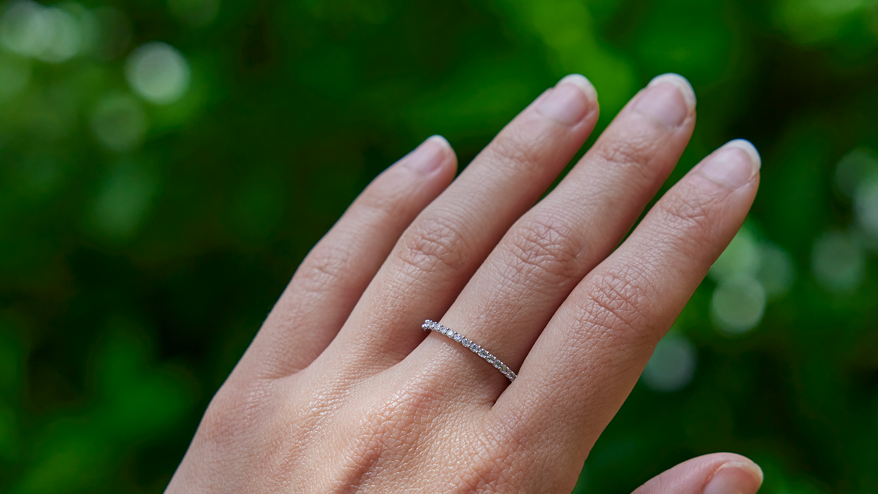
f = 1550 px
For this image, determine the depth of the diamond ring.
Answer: The depth is 27.8 cm.
